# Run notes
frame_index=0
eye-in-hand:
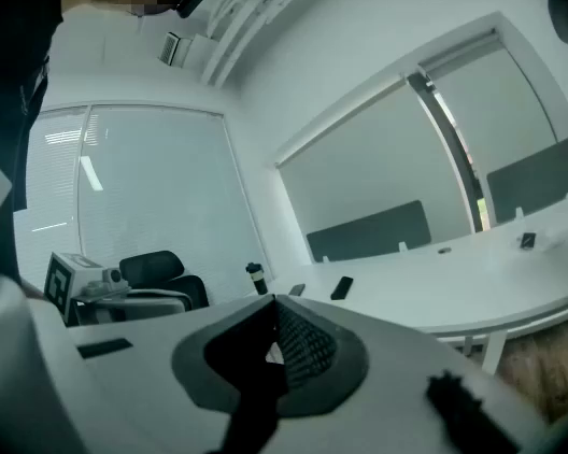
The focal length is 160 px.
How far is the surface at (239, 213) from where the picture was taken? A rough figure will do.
about 126 centimetres
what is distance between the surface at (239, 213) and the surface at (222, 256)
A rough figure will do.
about 37 centimetres
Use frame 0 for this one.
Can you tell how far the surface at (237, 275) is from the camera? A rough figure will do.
about 112 centimetres
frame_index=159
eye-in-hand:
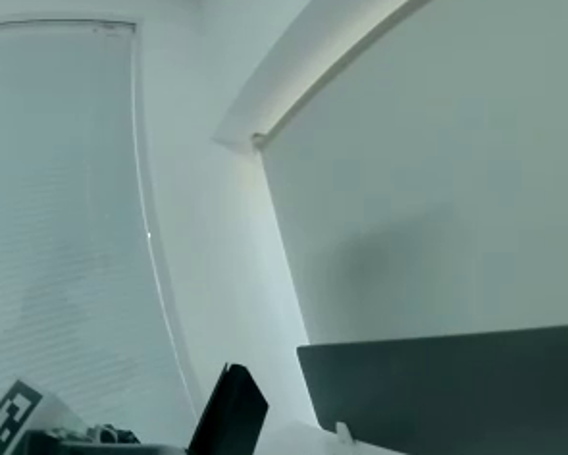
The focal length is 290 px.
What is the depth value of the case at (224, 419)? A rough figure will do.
about 16 centimetres
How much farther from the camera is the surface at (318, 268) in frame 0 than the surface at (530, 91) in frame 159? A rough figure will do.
72 centimetres
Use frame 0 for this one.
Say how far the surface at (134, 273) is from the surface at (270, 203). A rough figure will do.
about 112 centimetres
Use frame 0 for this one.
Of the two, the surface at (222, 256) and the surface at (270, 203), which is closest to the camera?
the surface at (222, 256)
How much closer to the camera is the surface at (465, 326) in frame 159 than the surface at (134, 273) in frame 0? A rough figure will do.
16 centimetres
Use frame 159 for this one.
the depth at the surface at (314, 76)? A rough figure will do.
about 89 centimetres
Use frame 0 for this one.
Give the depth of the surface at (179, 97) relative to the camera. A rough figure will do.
about 108 centimetres
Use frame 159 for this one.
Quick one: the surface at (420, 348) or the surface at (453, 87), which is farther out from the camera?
the surface at (453, 87)
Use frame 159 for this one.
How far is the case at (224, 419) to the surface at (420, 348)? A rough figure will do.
about 34 centimetres
